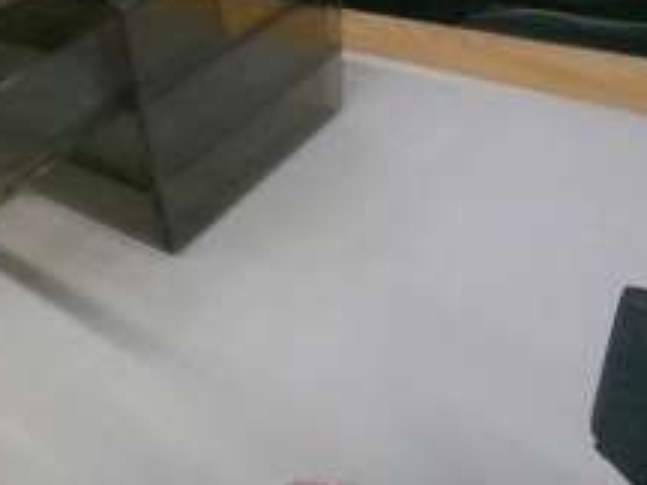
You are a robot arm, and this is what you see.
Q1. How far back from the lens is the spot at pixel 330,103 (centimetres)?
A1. 33.4

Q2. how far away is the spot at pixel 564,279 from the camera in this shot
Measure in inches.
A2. 9.8

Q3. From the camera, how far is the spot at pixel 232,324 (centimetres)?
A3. 23.5

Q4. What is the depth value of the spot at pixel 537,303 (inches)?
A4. 9.4

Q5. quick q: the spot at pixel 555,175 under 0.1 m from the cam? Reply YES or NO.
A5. NO

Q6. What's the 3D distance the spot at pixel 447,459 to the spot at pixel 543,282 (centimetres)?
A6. 8.4

